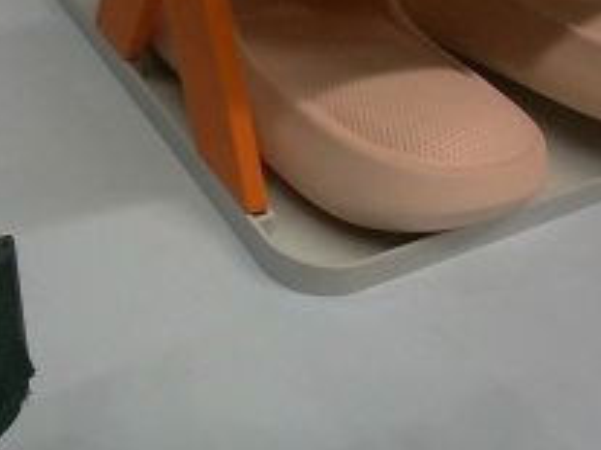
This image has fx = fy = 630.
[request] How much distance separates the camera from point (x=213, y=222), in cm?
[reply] 20.4 centimeters
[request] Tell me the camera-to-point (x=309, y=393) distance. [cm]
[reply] 15.8 centimeters
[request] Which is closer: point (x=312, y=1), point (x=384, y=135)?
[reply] point (x=384, y=135)
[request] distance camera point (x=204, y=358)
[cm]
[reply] 16.3 centimeters
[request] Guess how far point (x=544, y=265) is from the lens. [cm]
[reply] 20.8 centimeters
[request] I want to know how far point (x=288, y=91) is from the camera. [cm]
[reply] 20.2 centimeters
